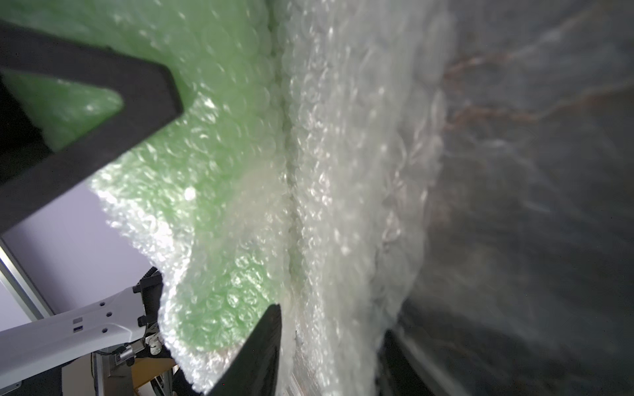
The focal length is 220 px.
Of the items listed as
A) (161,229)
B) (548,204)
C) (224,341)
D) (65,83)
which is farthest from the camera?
(224,341)

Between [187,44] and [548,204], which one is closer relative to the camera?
[548,204]

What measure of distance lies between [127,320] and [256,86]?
390 mm

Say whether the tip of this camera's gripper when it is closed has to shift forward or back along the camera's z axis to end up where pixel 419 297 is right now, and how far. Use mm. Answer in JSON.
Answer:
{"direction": "back", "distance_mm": 25}

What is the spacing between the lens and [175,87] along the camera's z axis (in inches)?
2.87

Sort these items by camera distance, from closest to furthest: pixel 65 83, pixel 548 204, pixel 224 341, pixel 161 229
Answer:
pixel 548 204, pixel 65 83, pixel 161 229, pixel 224 341

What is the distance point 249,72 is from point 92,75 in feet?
0.145

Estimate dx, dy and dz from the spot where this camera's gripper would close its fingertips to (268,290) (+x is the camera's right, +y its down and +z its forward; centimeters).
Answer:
(-2.7, -0.2, 2.3)

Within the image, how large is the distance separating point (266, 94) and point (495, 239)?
0.087m

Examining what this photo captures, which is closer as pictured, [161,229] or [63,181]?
[63,181]

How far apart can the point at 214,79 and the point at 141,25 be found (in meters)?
0.022

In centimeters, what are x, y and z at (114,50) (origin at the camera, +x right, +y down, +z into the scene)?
(-5.8, -3.8, 6.3)

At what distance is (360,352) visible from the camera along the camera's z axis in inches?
3.56

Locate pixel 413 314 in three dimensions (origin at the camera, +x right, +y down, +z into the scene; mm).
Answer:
(32, 38, 74)

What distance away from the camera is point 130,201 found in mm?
87

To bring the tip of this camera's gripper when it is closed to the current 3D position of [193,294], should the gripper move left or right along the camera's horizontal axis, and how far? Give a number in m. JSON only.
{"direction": "left", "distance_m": 0.062}

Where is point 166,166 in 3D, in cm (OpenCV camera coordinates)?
(-5.8, -0.9, 8.4)

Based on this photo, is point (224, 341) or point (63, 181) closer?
point (63, 181)

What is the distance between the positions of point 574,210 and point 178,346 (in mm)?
157

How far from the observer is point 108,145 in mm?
69

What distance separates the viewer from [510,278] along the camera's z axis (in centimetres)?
4.9

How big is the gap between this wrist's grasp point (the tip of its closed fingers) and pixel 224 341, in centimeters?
6.0

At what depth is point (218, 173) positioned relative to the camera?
0.296 feet

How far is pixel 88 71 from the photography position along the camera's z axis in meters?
0.061

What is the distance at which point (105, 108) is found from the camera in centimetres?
6.6

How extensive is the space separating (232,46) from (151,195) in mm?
61

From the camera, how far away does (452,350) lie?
66 millimetres
